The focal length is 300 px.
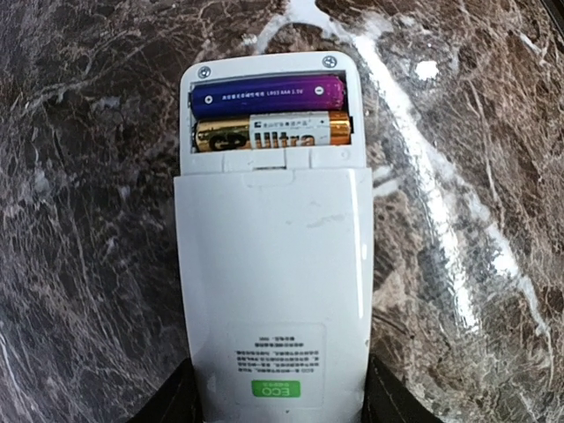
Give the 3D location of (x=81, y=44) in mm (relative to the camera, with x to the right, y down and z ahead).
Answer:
(-88, -77, 104)

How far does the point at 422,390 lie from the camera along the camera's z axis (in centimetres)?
9.2

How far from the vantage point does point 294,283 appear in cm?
7.7

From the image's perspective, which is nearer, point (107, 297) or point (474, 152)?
point (474, 152)

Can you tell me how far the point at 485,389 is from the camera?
8.8 cm

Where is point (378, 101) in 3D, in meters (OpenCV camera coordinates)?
(0.034, -0.036, 0.090)

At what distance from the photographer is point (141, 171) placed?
0.333ft

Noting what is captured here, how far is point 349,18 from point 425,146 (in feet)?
0.170

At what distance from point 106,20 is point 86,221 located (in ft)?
0.293

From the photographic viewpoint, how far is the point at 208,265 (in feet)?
0.260

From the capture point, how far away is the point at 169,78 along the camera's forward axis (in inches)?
3.88

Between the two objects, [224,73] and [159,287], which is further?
[159,287]

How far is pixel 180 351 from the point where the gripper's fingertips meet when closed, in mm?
40

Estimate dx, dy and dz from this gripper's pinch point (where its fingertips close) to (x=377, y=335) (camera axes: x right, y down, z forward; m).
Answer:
(0.033, -0.012, 0.001)

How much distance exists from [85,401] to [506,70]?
9.49 inches

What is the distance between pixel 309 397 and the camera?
7.9 centimetres

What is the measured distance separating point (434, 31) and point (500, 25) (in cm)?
3.4

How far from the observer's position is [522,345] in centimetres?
8.6

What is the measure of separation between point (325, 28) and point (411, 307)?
0.100m

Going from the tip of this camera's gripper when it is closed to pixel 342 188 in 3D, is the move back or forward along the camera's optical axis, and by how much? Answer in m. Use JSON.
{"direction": "back", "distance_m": 0.017}

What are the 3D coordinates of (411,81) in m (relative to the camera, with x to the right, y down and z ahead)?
(0.046, -0.044, 0.088)

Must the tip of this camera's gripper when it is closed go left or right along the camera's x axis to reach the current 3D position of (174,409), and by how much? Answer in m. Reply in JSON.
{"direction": "left", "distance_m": 0.030}

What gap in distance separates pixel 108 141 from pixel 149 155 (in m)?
0.021

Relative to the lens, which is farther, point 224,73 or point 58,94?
point 58,94

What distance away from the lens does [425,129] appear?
88mm
